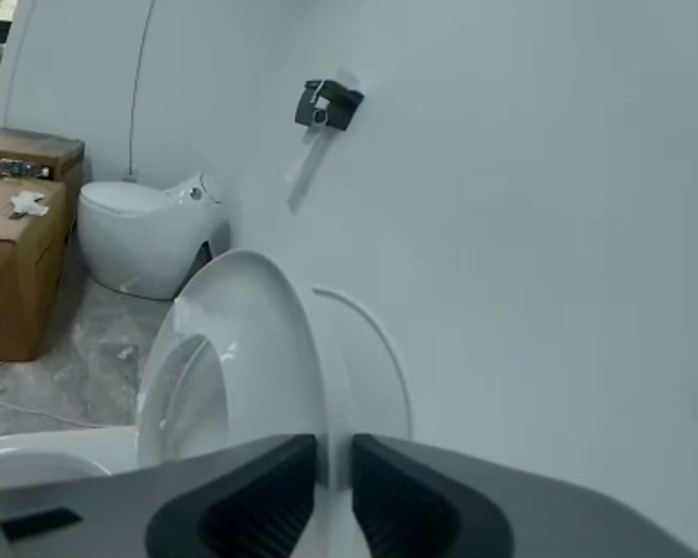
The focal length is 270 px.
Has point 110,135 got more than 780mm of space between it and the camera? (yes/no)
yes
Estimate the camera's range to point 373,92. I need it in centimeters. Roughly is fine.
approximately 65cm
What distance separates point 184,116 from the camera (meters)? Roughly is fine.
approximately 1.27m
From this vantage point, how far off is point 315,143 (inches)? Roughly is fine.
approximately 29in
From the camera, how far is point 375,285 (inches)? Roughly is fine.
approximately 22in
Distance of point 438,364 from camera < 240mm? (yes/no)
no
